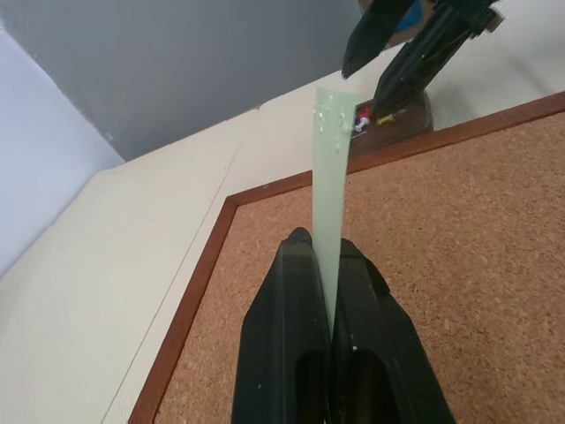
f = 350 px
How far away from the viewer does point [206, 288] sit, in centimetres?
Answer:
24.0 cm
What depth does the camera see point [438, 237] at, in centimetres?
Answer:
17.8 cm
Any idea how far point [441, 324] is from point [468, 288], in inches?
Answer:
0.8 in
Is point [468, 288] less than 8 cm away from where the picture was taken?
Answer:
no
